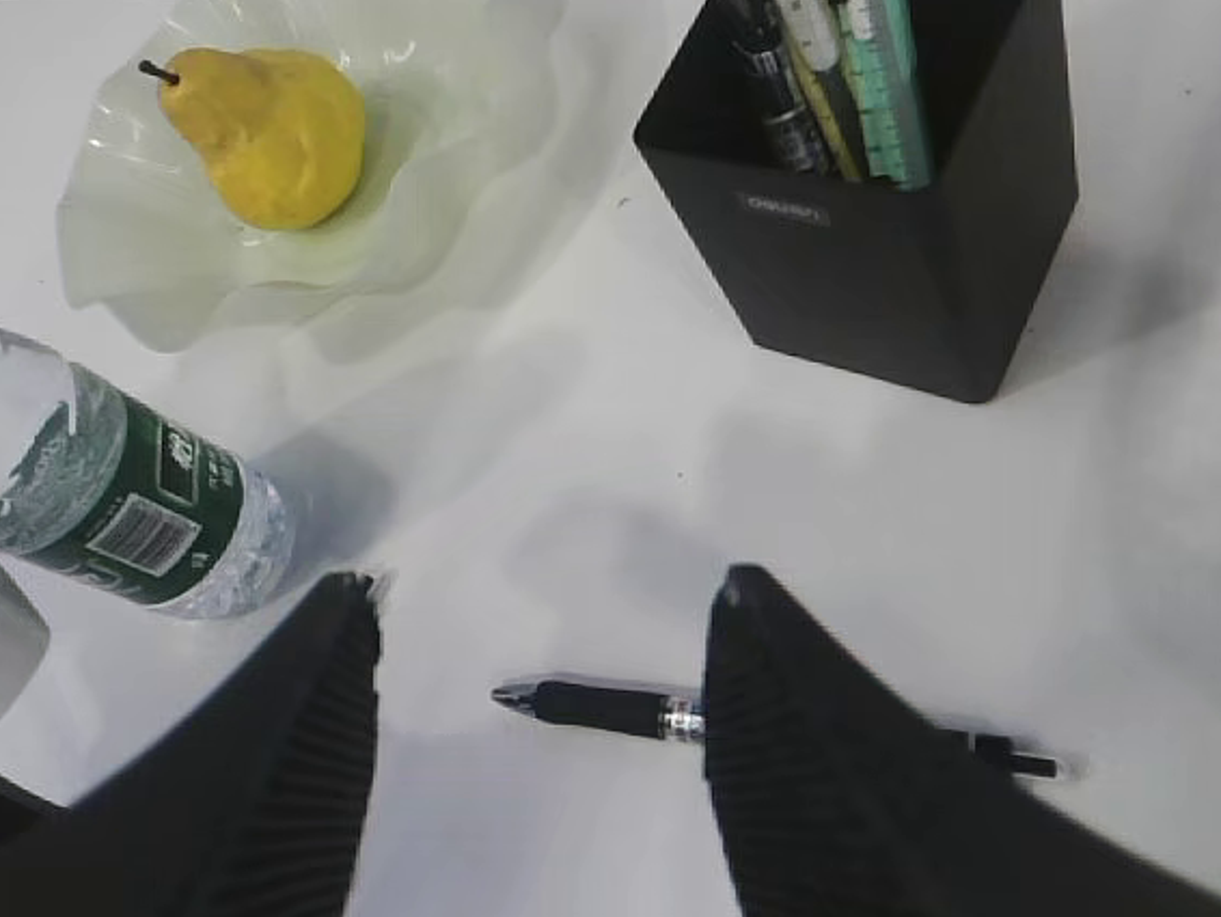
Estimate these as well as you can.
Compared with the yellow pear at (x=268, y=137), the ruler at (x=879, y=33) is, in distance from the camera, closer.
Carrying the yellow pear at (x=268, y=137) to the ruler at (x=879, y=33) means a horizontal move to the right in the frame.
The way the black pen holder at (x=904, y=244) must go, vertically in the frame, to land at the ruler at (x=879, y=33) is up.
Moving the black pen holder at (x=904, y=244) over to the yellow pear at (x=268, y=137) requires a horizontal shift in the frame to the left.
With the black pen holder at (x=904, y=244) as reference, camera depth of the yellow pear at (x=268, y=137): farther.
